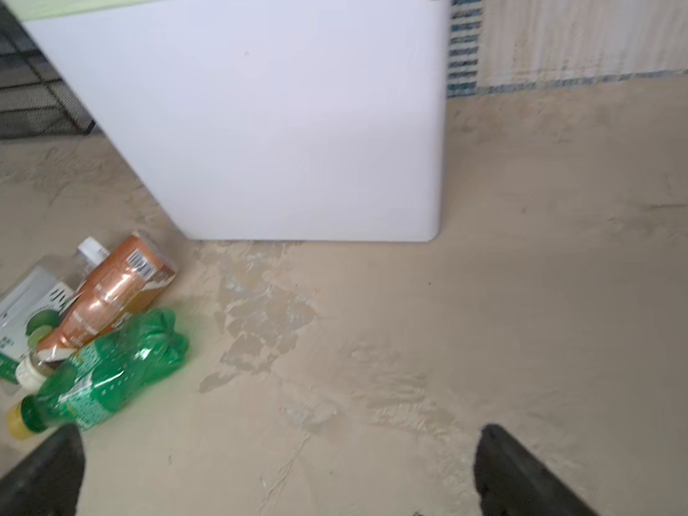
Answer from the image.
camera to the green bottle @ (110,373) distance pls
12.8 inches

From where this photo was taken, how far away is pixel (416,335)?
13.9 inches

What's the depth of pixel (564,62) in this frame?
18.8 inches

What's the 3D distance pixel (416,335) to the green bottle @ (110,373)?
9.7 inches

